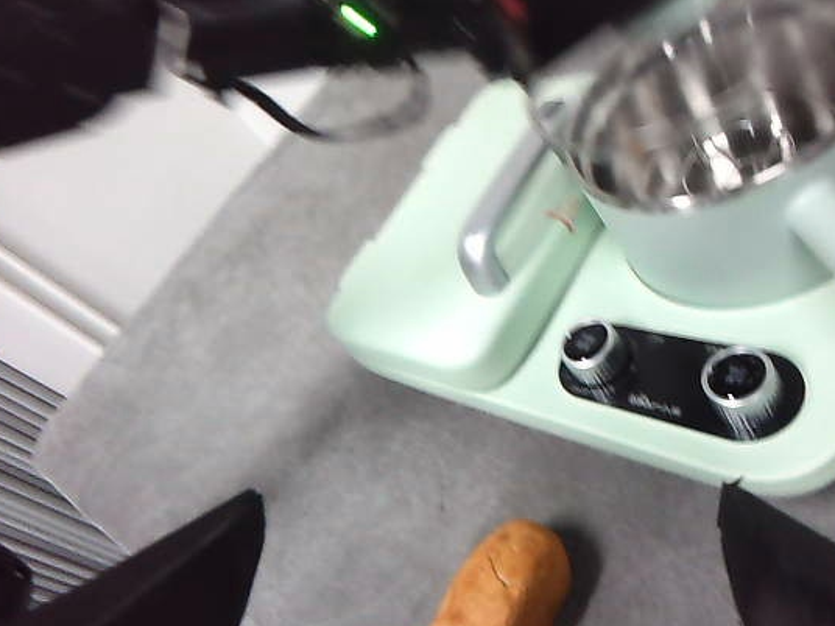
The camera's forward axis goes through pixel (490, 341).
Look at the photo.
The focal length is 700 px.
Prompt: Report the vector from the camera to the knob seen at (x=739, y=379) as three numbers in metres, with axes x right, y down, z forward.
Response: (0.115, 0.017, 0.327)

